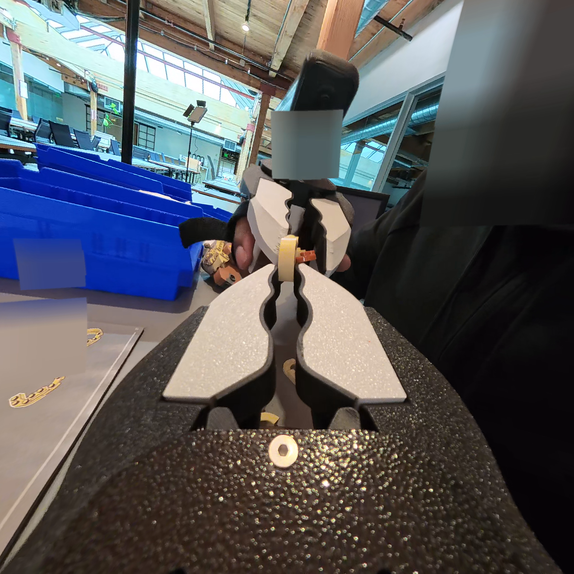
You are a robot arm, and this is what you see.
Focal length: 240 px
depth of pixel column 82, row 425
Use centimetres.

~15.4 centimetres.

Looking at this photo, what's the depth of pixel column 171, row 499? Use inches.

~1.7 inches.

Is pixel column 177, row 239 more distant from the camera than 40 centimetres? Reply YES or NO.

NO.

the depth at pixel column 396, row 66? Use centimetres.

~299.7 centimetres.

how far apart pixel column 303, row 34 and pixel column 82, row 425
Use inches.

~219.0 inches.

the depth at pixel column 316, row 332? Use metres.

~0.083 metres.

